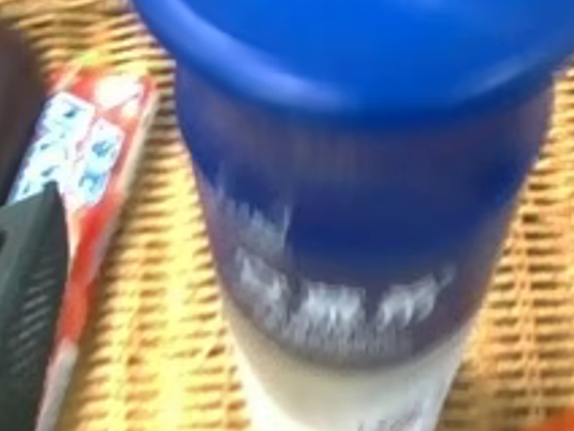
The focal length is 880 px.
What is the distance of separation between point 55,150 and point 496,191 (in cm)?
18.7

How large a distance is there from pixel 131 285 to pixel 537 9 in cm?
20.1

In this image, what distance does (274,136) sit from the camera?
88 millimetres

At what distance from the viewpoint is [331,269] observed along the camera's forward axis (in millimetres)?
108

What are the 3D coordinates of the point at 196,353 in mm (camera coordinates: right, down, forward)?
(-27, 41, 256)

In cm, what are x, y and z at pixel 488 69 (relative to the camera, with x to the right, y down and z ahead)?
(1.8, -1.3, 8.1)

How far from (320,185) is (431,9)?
0.071 ft

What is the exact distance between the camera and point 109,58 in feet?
0.964

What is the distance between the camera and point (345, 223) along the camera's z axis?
0.326ft

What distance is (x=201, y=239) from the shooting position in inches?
10.73

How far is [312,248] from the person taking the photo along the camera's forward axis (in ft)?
0.346

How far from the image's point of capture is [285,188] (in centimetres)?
9.6

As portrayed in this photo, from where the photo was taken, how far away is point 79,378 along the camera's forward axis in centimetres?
25.4

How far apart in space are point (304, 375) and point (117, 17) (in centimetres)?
19.1

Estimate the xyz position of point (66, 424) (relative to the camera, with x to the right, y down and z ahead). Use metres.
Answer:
(-0.063, 0.060, 0.248)

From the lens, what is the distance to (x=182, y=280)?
26.7 cm
